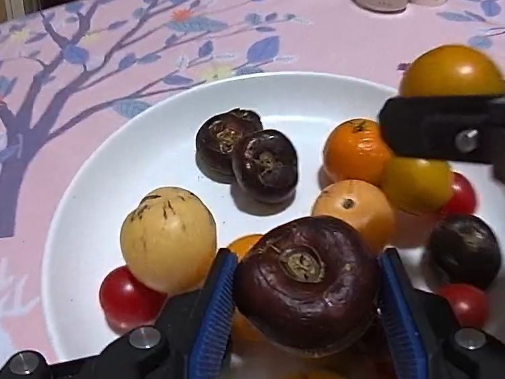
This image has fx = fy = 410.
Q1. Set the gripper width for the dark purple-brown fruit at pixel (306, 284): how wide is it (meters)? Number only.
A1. 0.041

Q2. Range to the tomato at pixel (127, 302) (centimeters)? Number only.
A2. 15.9

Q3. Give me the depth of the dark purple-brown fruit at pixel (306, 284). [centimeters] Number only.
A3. 10.9

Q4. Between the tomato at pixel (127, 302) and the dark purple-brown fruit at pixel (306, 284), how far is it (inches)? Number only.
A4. 3.8

